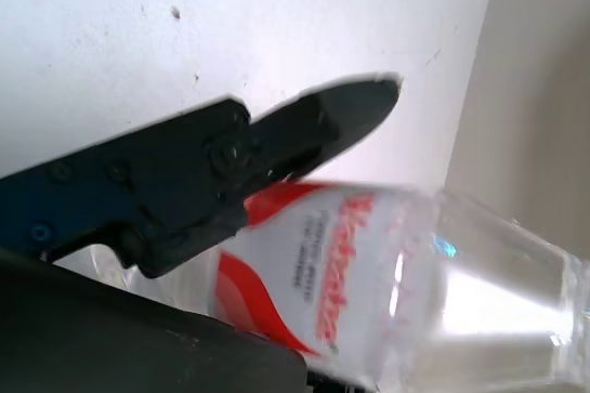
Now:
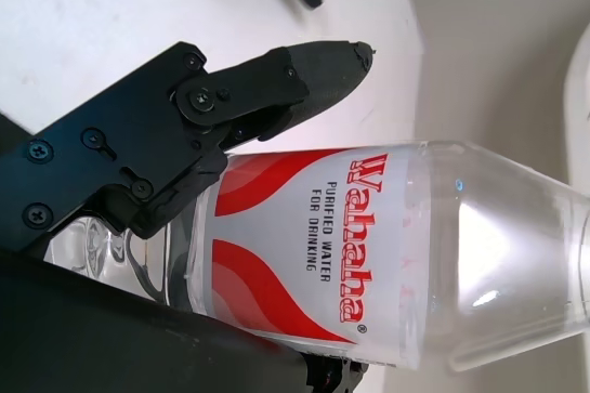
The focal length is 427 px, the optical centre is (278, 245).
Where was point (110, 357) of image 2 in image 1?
on the gripper
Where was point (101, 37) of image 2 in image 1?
out of view
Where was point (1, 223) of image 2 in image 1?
on the gripper
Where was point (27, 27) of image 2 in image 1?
out of view
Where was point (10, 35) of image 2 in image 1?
out of view
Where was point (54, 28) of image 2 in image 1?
out of view
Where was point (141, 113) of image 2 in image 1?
moved
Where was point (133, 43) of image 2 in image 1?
out of view
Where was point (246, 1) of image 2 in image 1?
out of view
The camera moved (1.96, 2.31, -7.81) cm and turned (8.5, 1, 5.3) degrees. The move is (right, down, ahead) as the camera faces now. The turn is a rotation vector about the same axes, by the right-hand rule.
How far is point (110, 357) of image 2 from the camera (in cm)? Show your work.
Same point in image 1: it moves with the camera, so can't triangulate
Depth by eye ≈ 5.7 cm
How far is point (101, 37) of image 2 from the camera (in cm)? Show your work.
Same point in image 1: out of view, so can't triangulate
Depth by eye ≈ 22.6 cm
